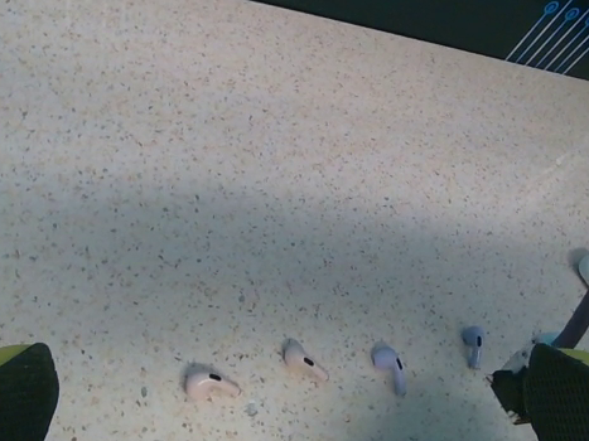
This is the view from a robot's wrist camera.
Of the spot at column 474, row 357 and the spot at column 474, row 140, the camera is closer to the spot at column 474, row 357.
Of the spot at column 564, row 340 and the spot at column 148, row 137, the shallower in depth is the spot at column 564, row 340.
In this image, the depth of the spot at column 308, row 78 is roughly 488 mm.
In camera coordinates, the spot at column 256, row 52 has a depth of 481 mm.
